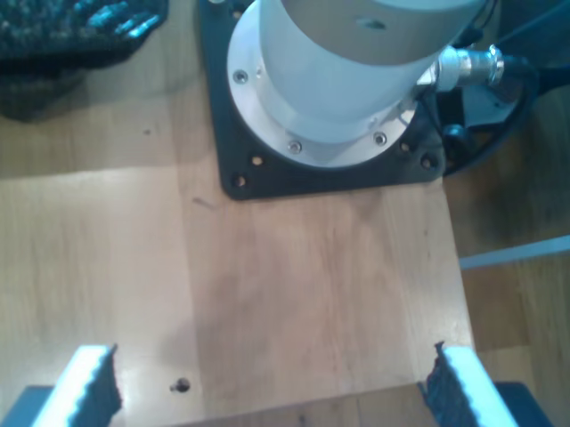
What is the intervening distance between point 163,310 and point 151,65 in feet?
0.498

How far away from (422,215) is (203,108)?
0.157 metres

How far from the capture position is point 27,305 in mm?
310

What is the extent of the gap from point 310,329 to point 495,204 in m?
1.056

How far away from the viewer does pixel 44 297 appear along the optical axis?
312mm

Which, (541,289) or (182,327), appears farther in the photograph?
(541,289)

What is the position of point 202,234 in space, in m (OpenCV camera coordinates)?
(-0.051, 0.010, 0.330)

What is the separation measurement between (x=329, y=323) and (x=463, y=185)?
40.07 inches

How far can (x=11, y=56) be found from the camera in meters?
0.242

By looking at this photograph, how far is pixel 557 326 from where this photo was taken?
1223 mm

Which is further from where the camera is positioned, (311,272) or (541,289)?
(541,289)

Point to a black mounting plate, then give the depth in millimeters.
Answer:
[240, 173], 336 millimeters

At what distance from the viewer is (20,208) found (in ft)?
1.040

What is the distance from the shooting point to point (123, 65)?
0.339m

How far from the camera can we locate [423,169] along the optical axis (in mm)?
354

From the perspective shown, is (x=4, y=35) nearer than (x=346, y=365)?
Yes

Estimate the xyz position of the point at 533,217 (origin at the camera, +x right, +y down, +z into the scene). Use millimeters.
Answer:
(578, 0, 1281)

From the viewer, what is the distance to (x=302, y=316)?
33.3 centimetres
